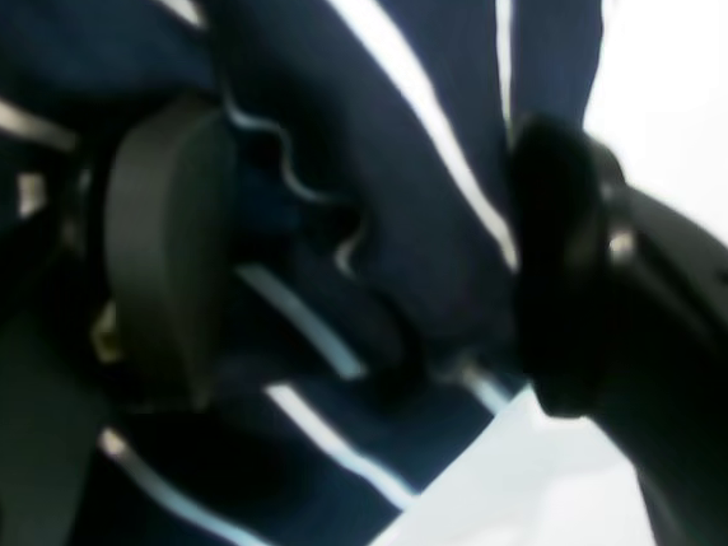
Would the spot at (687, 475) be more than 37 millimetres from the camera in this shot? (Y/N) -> Y
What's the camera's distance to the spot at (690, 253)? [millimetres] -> 79 millimetres
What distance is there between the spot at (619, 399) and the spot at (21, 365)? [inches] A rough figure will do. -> 3 inches
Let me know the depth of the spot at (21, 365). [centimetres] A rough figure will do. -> 8 centimetres
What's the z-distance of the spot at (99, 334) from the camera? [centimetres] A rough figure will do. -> 9 centimetres
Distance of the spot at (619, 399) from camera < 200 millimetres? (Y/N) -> Y
